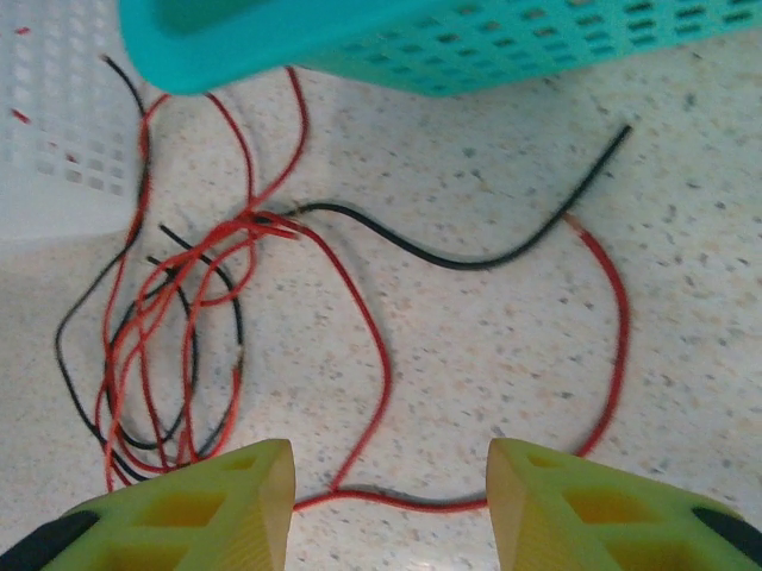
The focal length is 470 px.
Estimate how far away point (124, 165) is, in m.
0.275
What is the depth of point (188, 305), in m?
0.260
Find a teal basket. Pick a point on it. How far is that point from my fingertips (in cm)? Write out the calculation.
Where the fingertips would meet: at (389, 463), depth ~ 9.3 cm
Teal basket: at (437, 48), depth ~ 12.3 cm
Ahead = object depth - fingertip depth = 12.3 - 9.3 = 3.0 cm
Right of the fingertips ~ 1.3 cm
Down from the fingertips ~ -9.9 cm
Total distance = sqrt(ahead**2 + right**2 + down**2) = sqrt(3.0**2 + 1.3**2 + (-9.9)**2) = 10.4 cm
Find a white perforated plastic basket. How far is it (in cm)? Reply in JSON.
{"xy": [69, 171], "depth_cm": 23.9}
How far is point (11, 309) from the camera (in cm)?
39.1
